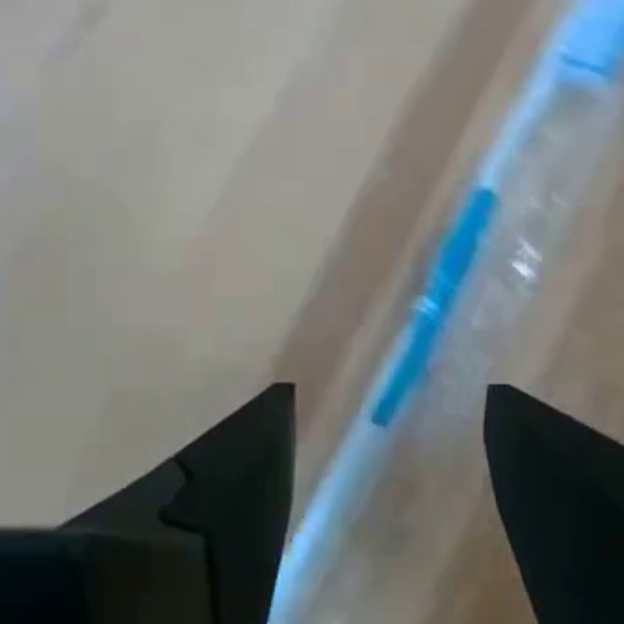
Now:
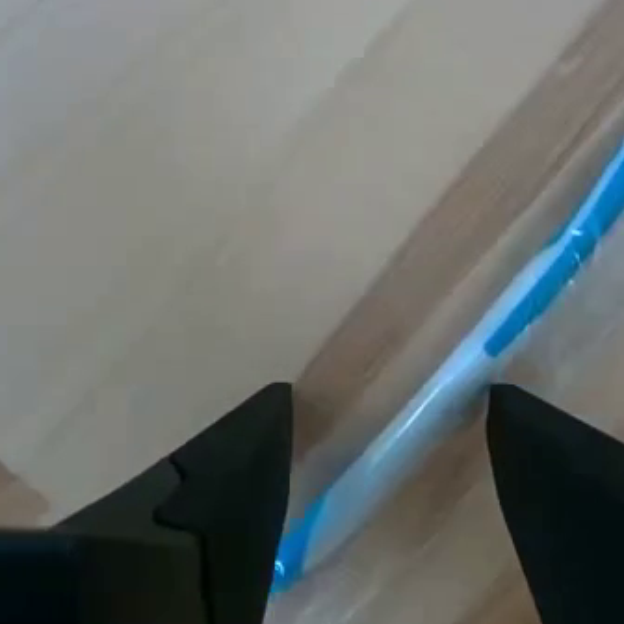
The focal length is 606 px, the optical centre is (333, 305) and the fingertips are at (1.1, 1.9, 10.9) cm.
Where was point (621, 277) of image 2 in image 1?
[476, 325]
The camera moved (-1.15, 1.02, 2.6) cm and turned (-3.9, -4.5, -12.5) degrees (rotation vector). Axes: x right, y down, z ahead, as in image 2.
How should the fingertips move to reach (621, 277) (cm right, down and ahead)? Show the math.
Match in image 1: (476, 325)
Lens distortion: small
With the camera's turn undone = (476, 325) rotated by (3.9, 4.5, 12.5) degrees = (523, 320)
Shift in x = 523 - 621 = -98 px
Pixels from centre = 523 - 333 = 190 px
Depth = (focal length * move right - pixels from centre * move ahead) / shift = (606 * (-1.15) - 190 * 2.6) / (-98) = (-696.9 - 494) / (-98) = -1190.9 / (-98) = 12.2 cm
Right of the camera = (x - centre x) * depth / focal length = (621 - 333) * 12.2 / 606 = 5.8 cm
Down from the camera = (y - centre y) * depth / focal length = (277 - 305) * 12.2 / 606 = -0.6 cm
Offset = (right, down, depth) - fingertips = (5.8, -0.6, 12.2) - (1.1, 1.9, 10.9) = (4.7, -2.5, 1.3) cm
Between the fingers? no
